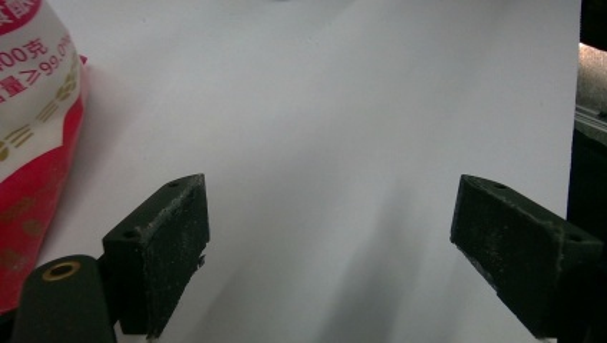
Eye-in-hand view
the packet at <32, 135> observed depth (meters) ... 0.098
the point at <188, 236> camera depth (meters) ... 0.083
direct distance the packet at <32, 135>–the point at <188, 236> (meters) ... 0.064
sensor-to-point at <384, 163> distance (meters) ... 0.158
